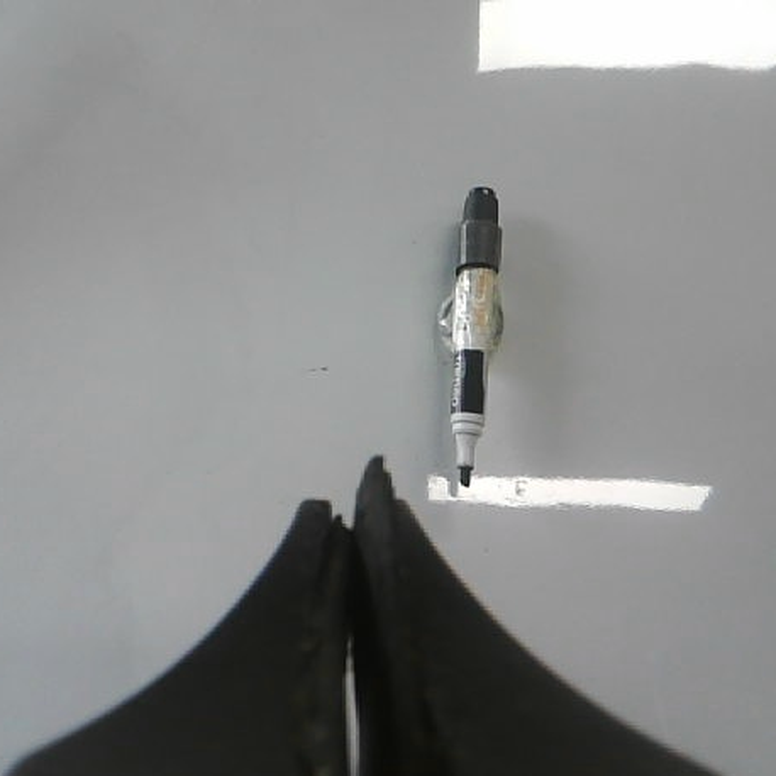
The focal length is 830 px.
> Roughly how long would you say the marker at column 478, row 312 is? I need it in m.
0.117
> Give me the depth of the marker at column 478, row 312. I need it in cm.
36.4
